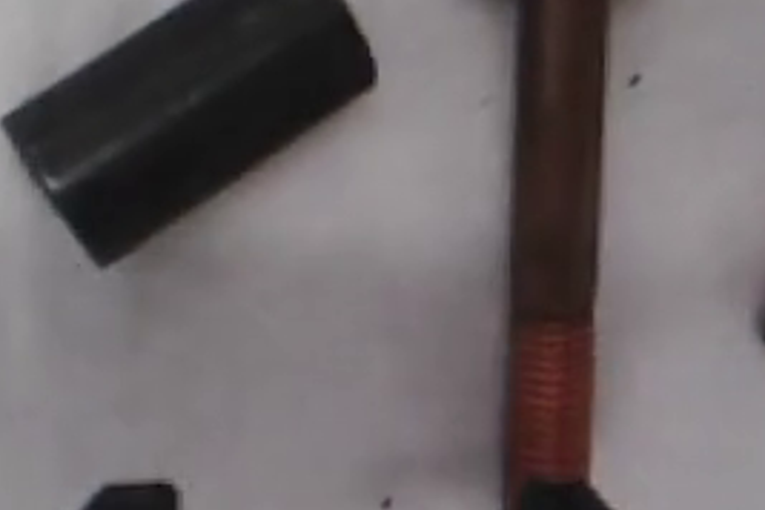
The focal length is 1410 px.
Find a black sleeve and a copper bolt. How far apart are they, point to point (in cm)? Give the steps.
Black sleeve: pixel (193, 101), depth ~ 13.6 cm
Copper bolt: pixel (557, 193), depth ~ 15.4 cm
Gap in the image plane ~ 3.9 cm
Depth gap = 15.4 - 13.6 = 1.8 cm
Total distance = sqrt(gap in the image plane**2 + depth gap**2) = sqrt(3.9**2 + 1.8**2) = 4.3 cm
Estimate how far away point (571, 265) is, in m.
0.15
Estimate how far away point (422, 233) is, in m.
0.16
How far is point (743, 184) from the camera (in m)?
0.17
